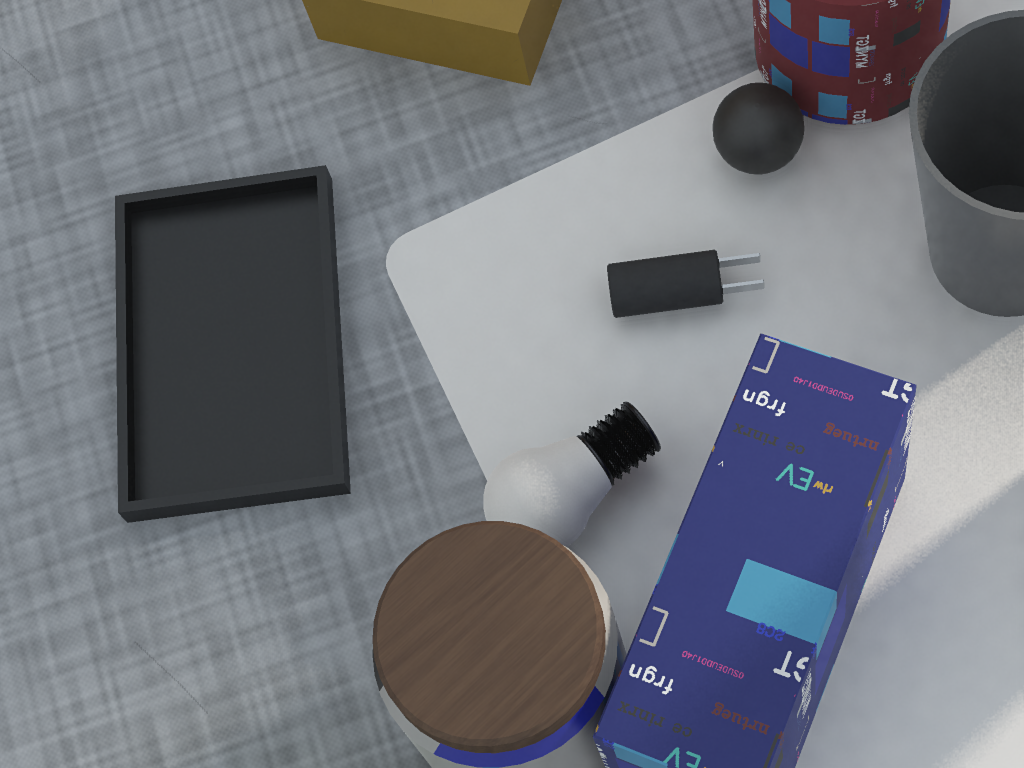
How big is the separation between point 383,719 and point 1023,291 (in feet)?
1.026

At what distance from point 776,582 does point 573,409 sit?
6.76 inches

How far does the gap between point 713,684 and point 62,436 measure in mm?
336

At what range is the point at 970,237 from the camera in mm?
783

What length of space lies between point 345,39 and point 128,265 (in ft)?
0.485

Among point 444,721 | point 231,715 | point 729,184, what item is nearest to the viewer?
point 444,721

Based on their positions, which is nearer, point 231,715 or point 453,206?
point 231,715

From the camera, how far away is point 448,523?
855 mm

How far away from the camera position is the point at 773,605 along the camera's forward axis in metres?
0.717

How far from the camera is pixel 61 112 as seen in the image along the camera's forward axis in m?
0.961

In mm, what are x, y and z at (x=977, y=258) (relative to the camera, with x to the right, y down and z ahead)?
(184, -49, 801)

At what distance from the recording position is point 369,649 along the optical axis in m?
0.838

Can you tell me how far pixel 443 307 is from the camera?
0.894 m

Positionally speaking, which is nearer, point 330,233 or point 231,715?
point 231,715

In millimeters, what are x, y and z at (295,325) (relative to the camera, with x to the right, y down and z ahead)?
(-96, -26, 897)

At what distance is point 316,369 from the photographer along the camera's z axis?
2.911 ft

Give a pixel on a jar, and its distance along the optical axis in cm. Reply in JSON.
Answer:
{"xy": [497, 650], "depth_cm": 71.3}

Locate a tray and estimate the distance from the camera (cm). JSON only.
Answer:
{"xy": [229, 346], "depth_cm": 89.7}

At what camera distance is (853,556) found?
2.400ft
